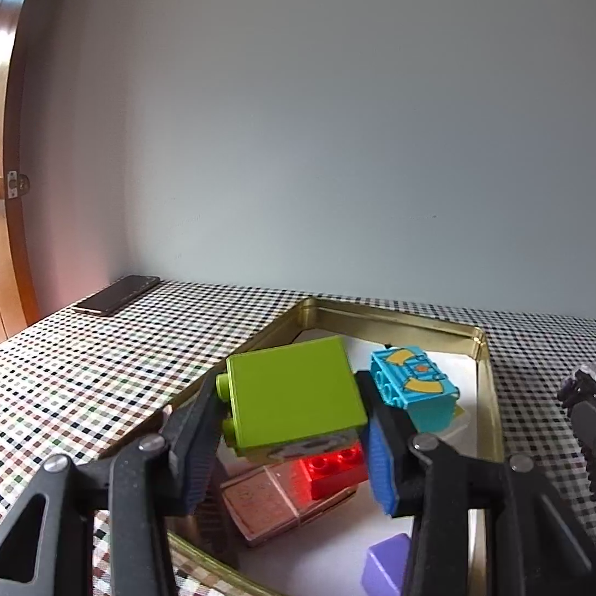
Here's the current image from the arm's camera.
<question>If the arm drove the camera straight at either of the lime green block seen at x=296, y=394 or the teal printed block seen at x=416, y=386 at the same speed, which would leave more time to stop before impact? Return JSON.</question>
<answer>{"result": "the teal printed block"}</answer>
<question>To line the dark phone up horizontally with the lime green block seen at x=296, y=394 in the image, which way should it not slide, right or left? Return JSON.</question>
<answer>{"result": "left"}</answer>
<question>If the photo were cut along a vertical line running between the purple block seen at x=386, y=571 and the dark phone, which piece would hold the dark phone, the right or left one? Return JSON.</question>
<answer>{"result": "left"}</answer>
<question>Counting items across the picture from one side, which side, left or right, should you count from for the teal printed block seen at x=416, y=386 to be counted before the lime green block seen at x=296, y=394? Return JSON.</question>
<answer>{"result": "right"}</answer>
